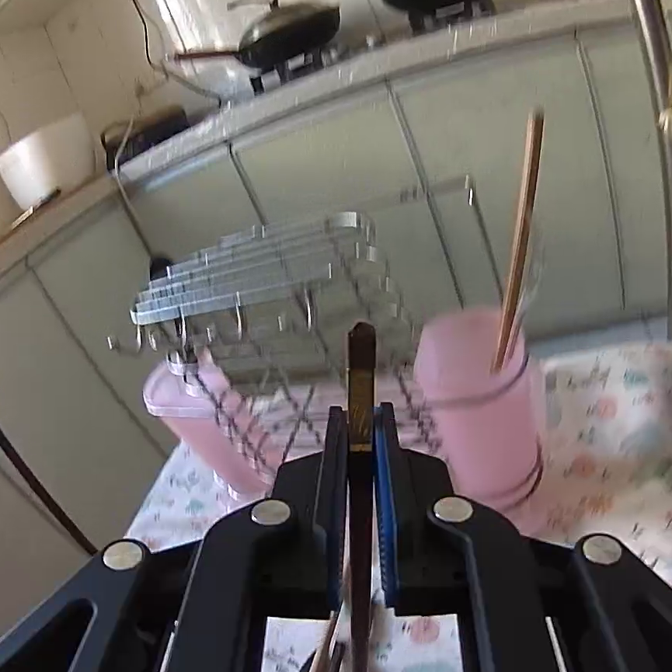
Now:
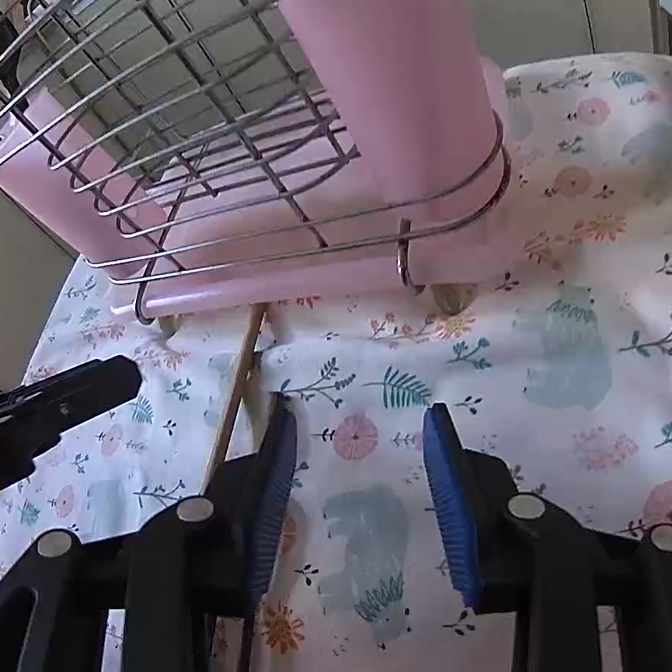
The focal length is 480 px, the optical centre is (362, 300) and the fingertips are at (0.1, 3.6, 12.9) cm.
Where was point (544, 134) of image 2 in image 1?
[569, 424]
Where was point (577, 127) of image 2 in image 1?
[593, 420]
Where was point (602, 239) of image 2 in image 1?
[596, 513]
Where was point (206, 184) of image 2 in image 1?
[313, 432]
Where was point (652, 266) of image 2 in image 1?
[626, 532]
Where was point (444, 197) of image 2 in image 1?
[500, 495]
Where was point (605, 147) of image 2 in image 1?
[609, 440]
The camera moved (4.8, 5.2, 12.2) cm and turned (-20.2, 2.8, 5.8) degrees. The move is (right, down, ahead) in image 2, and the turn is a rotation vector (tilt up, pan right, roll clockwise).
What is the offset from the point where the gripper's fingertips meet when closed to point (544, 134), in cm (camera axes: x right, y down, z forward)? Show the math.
Match in image 1: (569, 424)
Lens distortion: too large to triangulate
Depth ≈ 25.4 cm
Right of the camera ≈ 10.7 cm
Down from the camera ≈ -9.8 cm
From the fingertips = (right, down, depth) - fingertips = (10.7, -9.8, 25.4) - (0.1, 3.6, 12.9) = (10.6, -13.4, 12.5) cm
Would the fingertips close on that exact spot? no
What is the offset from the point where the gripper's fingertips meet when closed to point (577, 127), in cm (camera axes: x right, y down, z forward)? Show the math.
Match in image 1: (593, 420)
Lens distortion: too large to triangulate
Depth ≈ 24.4 cm
Right of the camera ≈ 12.4 cm
Down from the camera ≈ -10.0 cm
From the fingertips = (right, down, depth) - fingertips = (12.4, -10.0, 24.4) - (0.1, 3.6, 12.9) = (12.3, -13.6, 11.5) cm
Would the fingertips close on that exact spot? no
